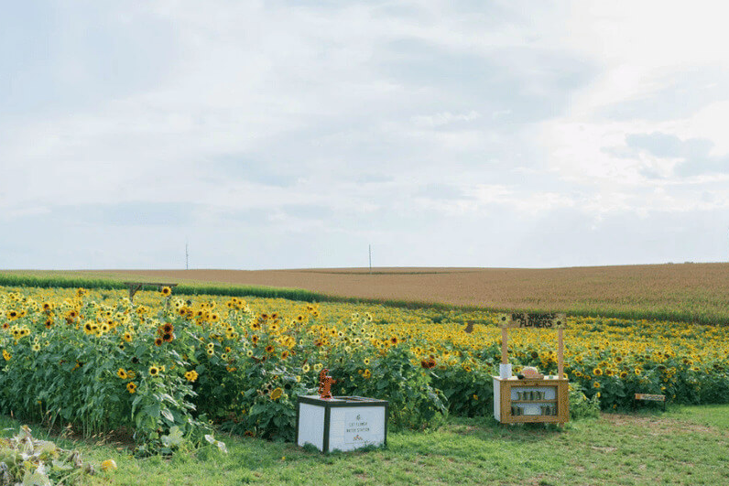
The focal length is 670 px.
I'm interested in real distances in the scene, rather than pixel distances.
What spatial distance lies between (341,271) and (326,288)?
3479 centimetres

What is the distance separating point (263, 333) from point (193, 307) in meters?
0.96

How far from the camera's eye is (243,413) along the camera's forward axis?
8.23 m

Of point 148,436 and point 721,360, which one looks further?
point 721,360

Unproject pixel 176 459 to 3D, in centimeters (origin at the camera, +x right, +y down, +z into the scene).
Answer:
(-186, 214, 673)

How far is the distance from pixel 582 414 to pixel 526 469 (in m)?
3.55

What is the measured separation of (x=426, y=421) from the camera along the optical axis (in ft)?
28.5

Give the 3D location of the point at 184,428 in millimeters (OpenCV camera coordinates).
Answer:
(-1907, 1973, 7208)

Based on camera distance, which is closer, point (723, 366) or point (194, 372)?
point (194, 372)

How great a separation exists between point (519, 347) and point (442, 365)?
9.17 ft

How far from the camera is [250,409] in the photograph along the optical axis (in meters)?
7.82

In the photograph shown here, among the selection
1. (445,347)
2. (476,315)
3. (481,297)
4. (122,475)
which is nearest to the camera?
(122,475)

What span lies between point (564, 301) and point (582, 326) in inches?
316

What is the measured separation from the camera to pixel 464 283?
148ft

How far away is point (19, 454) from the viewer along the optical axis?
17.4 feet

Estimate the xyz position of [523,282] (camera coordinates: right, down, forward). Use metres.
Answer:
(10.30, 2.56, 43.21)

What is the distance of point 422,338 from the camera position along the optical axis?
1217 cm

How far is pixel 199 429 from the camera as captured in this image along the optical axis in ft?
24.2

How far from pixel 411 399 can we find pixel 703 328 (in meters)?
18.9

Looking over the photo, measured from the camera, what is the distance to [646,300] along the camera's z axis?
3027cm

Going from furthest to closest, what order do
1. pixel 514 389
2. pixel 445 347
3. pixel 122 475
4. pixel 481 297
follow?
pixel 481 297
pixel 445 347
pixel 514 389
pixel 122 475

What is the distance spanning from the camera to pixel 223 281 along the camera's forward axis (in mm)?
47518

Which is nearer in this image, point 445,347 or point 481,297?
point 445,347
